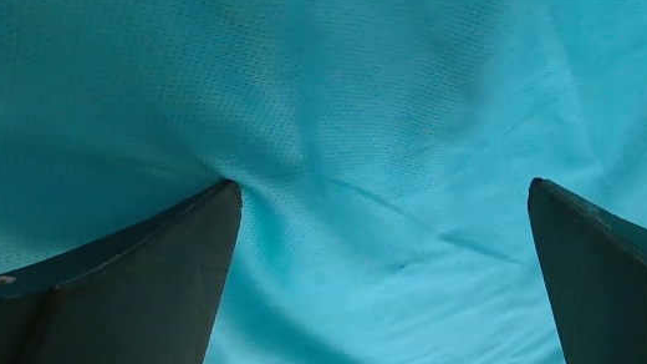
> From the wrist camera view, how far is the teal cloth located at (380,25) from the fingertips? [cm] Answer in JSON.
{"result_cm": 4.9}
